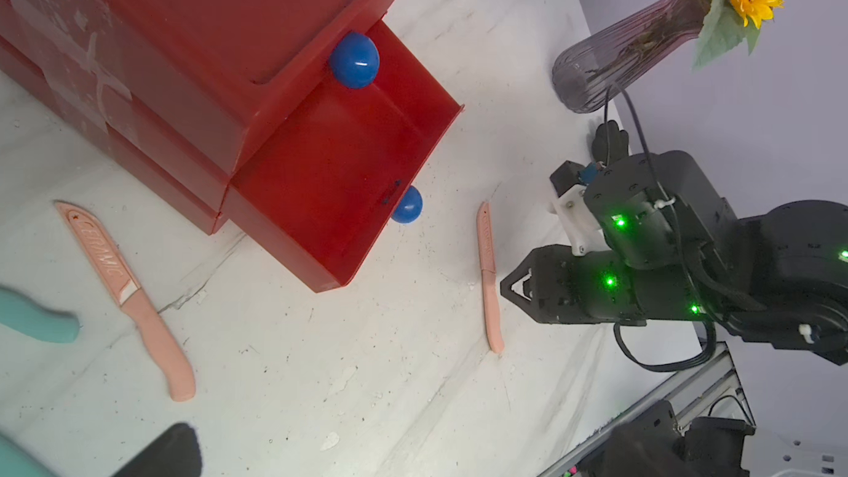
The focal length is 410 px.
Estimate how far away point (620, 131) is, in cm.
72.3
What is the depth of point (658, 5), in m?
0.545
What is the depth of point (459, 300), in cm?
47.2
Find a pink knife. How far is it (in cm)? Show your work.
Pixel: (100, 250)
Edge pixels: (75, 206), (191, 397)
Size in pixels = sqrt((191 - 75)**2 + (397 - 206)**2) = 223 px
Physical size ~ 16.5 cm
Distance from the camera = focal length * physical size / size in pixels = 410 * 16.5 / 223 = 30.3 cm
